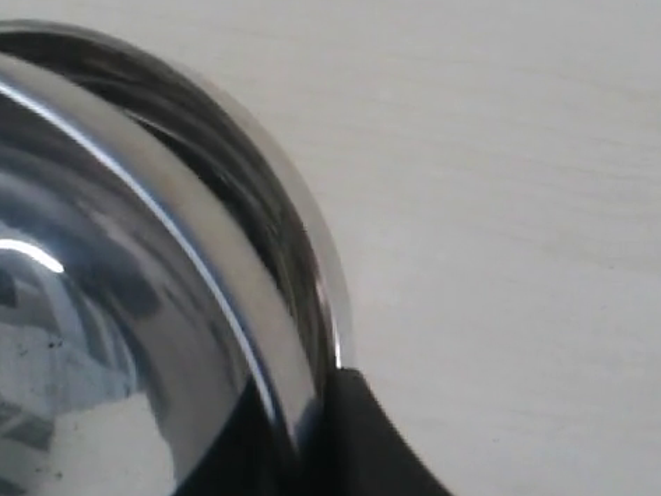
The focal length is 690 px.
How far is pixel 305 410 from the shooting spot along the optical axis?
10.0 cm

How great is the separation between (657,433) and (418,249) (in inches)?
2.92

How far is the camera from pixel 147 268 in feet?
0.430

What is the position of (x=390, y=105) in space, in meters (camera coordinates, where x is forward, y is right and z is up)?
(0.183, 0.016, 0.038)

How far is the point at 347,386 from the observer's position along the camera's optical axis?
0.359 ft

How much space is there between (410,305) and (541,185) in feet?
0.151

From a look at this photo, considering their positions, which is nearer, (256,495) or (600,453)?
(256,495)

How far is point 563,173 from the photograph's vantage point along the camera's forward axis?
17.4cm

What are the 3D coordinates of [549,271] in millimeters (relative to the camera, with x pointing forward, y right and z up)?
(178, 56, -6)

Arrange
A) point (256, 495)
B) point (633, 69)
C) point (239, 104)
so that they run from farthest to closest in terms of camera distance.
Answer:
point (239, 104)
point (633, 69)
point (256, 495)

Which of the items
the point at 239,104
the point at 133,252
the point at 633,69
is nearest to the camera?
the point at 133,252

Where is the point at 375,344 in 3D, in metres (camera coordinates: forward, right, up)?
(0.191, 0.012, -0.027)

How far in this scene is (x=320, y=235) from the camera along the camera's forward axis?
191 millimetres

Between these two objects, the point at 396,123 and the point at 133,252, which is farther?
the point at 396,123

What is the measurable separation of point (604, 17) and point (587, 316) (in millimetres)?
73

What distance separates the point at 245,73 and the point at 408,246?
0.218ft

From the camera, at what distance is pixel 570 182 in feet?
0.571

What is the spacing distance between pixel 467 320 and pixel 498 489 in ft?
0.152

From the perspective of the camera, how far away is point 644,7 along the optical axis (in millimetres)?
165

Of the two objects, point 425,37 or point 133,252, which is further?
point 425,37

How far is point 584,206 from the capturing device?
0.174m

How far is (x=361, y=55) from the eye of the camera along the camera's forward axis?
183mm
